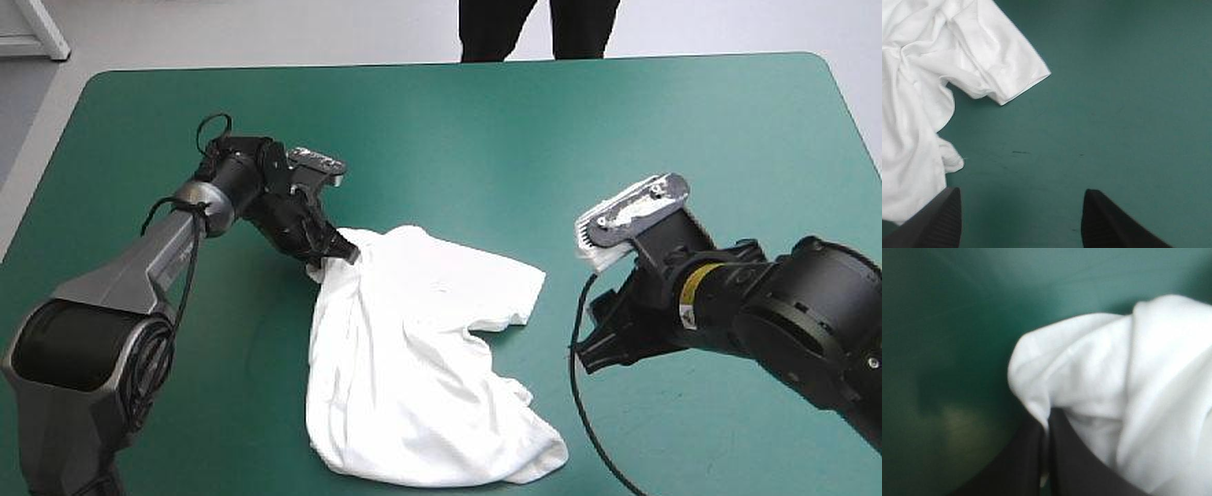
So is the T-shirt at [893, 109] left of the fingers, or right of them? For the T-shirt at [893, 109], it's left.
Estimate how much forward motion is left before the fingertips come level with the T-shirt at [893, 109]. It's 0.205 meters.
